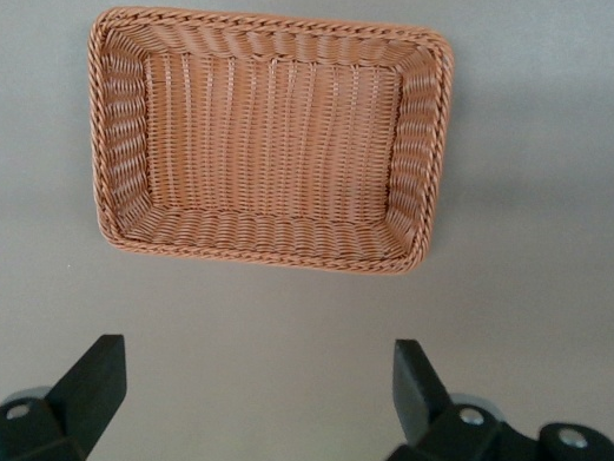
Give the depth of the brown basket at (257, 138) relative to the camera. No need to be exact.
~50 centimetres
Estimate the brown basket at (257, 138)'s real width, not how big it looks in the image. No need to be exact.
~24 centimetres
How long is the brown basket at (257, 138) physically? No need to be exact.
~34 centimetres
